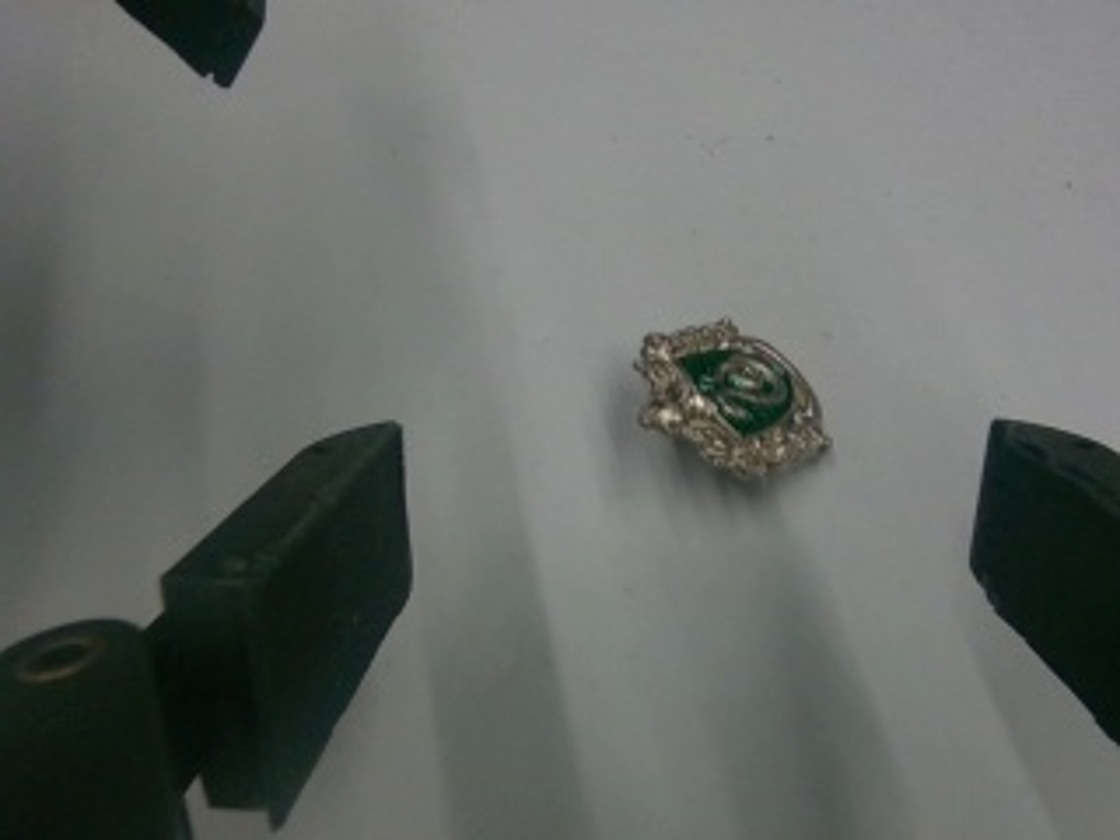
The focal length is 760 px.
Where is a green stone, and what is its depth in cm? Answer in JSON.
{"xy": [736, 376], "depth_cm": 13.3}
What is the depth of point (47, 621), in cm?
11.6
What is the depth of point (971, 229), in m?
0.168
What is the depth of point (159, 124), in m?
0.174
